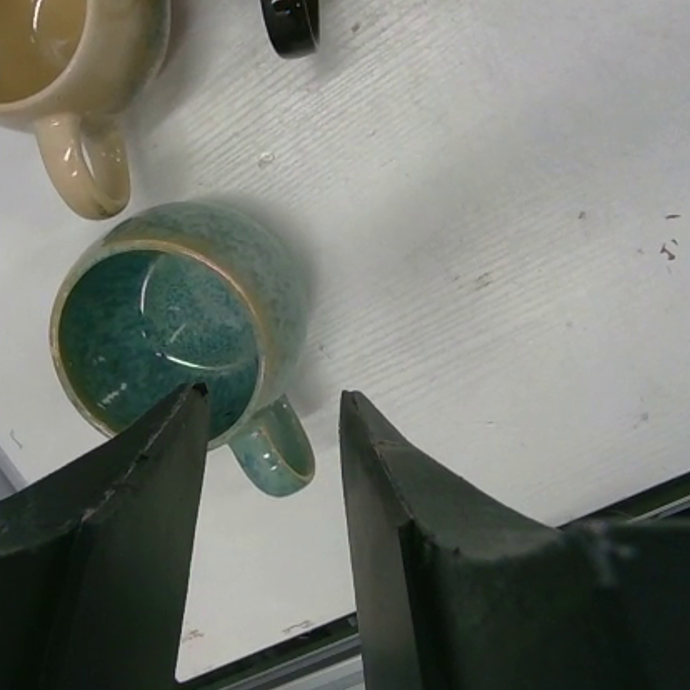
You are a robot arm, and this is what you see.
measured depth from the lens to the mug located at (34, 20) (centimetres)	29.8
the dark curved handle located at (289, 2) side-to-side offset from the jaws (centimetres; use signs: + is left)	-0.2
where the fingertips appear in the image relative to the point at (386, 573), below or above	above
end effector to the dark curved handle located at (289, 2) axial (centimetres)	14.7
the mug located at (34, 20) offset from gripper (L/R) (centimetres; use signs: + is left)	11.6
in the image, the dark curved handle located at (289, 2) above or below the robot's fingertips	above
